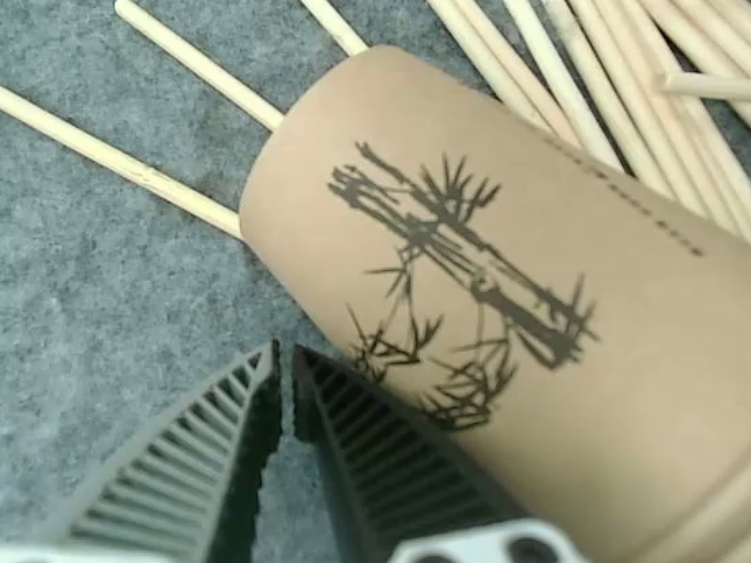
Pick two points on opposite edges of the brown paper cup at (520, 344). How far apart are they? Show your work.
Physical size ≈ 5.0 cm
Opposite edges: (451, 432), (644, 189)
Size in pixels = √((644 - 451)² + (432 - 189)²) = 310 px
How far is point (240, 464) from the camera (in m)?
0.095
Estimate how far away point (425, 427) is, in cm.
10.0
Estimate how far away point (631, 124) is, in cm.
16.7
